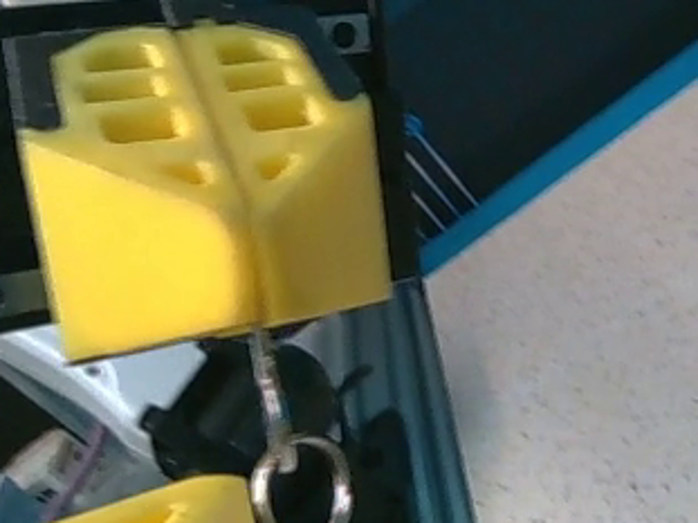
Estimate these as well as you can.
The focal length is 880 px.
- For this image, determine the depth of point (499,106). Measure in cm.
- Roughly 74.5 cm from the viewpoint.
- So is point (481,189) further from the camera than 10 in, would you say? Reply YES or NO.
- YES
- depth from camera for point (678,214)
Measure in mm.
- Somewhere near 545 mm.
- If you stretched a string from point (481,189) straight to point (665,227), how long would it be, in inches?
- The distance is about 9.9 in.
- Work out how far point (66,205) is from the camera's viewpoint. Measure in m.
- Somewhere near 0.124 m.
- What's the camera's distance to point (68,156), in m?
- It's about 0.122 m away.
